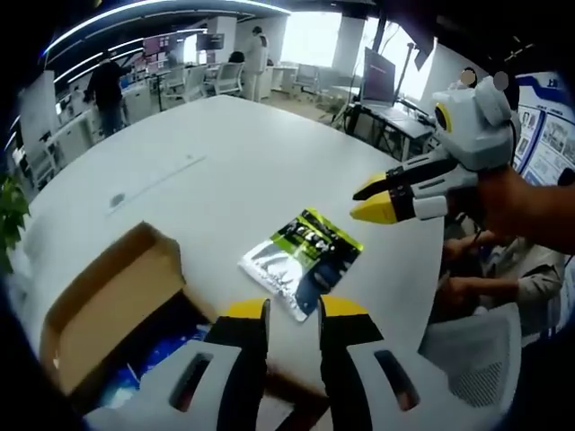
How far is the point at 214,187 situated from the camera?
34.4cm

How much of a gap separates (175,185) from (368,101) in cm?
73.1

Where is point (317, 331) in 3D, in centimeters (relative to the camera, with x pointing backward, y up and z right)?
(-19.9, -14.4, 2.8)

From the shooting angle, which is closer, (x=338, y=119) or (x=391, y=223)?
(x=391, y=223)

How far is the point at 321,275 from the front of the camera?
254 millimetres

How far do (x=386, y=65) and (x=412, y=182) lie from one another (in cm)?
80.3

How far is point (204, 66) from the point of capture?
1.644 meters

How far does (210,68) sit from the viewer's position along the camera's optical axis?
2.181m

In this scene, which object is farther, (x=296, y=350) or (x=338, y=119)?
(x=338, y=119)

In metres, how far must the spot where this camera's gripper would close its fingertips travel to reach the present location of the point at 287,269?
0.132

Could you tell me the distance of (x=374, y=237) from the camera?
0.315 m

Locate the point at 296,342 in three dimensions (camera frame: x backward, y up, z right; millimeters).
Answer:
(-188, -152, 3)

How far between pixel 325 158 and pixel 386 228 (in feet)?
0.797

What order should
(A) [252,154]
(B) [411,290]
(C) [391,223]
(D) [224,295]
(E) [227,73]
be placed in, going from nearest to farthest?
1. (C) [391,223]
2. (D) [224,295]
3. (B) [411,290]
4. (A) [252,154]
5. (E) [227,73]

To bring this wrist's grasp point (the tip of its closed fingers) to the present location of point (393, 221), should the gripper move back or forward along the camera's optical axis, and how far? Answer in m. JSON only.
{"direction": "forward", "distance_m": 0.039}

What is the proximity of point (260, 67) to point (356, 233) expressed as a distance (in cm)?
345.2

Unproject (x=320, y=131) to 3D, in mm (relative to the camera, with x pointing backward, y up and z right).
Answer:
(-608, 285, 88)

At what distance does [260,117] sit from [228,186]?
419 mm

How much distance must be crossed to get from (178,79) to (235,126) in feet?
15.409

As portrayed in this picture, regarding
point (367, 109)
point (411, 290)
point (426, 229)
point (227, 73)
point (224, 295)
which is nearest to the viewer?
point (224, 295)

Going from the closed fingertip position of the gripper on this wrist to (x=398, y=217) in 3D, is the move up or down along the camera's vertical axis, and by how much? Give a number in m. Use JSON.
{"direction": "up", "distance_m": 0.047}

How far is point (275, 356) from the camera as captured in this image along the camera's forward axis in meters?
0.172

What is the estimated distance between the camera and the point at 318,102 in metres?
2.207

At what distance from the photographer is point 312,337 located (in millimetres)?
194

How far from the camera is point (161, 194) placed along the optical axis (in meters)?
0.311

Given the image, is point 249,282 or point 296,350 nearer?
point 296,350

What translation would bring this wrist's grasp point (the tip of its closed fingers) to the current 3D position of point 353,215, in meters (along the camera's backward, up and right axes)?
(-0.065, 0.049, 0.063)
